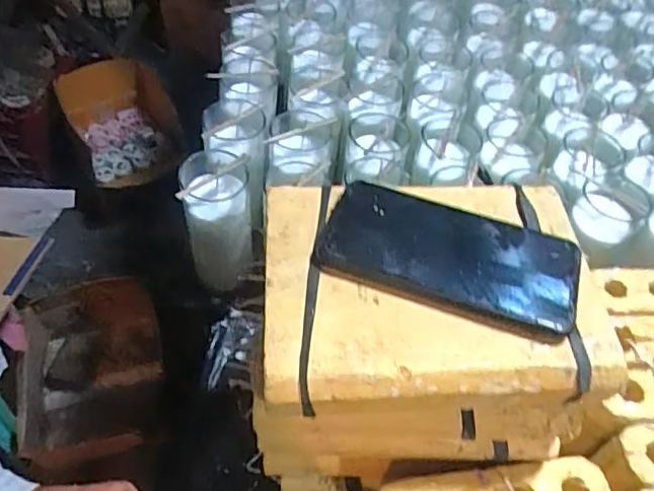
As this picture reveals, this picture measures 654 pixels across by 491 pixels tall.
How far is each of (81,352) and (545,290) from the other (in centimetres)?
124.3

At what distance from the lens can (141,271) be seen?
1620mm

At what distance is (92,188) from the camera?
152.6 cm

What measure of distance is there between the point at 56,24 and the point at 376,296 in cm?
172.9

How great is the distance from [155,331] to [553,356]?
3.936ft

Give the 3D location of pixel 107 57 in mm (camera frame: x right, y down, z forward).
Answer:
(-663, -570, 1707)

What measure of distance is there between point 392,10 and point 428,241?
62.9 centimetres

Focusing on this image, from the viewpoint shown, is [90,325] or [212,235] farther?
[90,325]

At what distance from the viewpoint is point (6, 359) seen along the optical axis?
3.575ft

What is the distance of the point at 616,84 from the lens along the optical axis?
2.619ft

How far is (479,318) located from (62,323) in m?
1.23

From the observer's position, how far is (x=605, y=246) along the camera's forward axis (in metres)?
0.63

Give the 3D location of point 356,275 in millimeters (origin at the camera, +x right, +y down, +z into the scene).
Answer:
(18, 19, 352)

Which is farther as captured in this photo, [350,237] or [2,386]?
[2,386]

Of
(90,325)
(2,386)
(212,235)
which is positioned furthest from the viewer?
(90,325)

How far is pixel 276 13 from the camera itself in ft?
2.69

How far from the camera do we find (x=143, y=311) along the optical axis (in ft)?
4.49

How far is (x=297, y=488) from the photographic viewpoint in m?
0.46

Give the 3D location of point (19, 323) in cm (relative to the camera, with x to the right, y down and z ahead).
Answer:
(-64.0, 16.2, 117.3)

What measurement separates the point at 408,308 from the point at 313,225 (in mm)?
86

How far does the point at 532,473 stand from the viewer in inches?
15.40

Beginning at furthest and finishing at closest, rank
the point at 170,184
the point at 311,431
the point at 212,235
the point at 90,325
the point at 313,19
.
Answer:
the point at 170,184 → the point at 90,325 → the point at 313,19 → the point at 212,235 → the point at 311,431

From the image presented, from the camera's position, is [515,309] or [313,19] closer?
[515,309]
